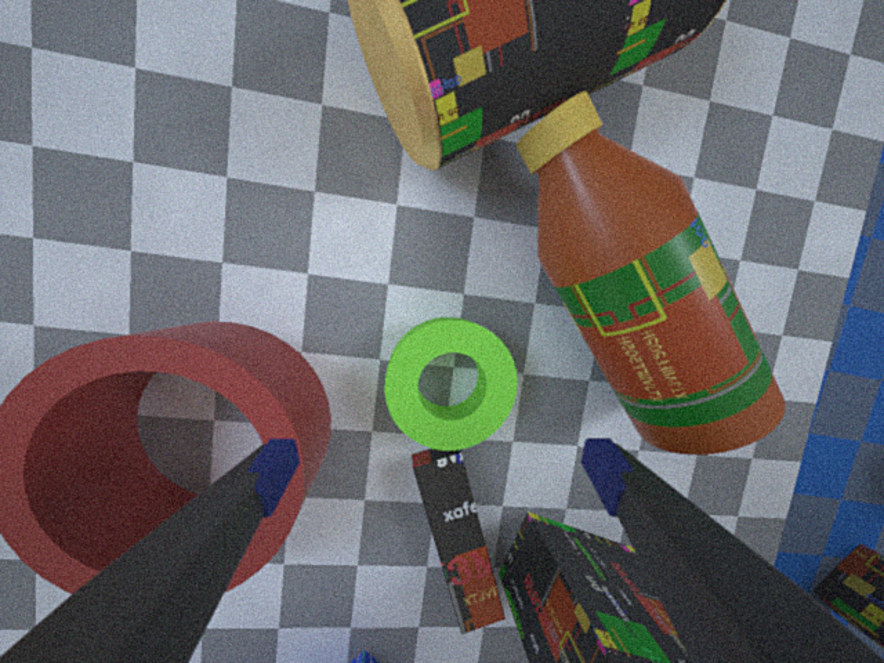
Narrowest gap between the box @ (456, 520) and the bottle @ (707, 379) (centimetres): 8 cm
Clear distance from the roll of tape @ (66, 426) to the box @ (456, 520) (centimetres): 4 cm
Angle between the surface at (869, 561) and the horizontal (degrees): 90 degrees
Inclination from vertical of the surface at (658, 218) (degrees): 89 degrees
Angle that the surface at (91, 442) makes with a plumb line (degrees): 0 degrees
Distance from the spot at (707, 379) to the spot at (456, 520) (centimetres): 13 cm
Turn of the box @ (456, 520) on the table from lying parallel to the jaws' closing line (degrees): 75 degrees
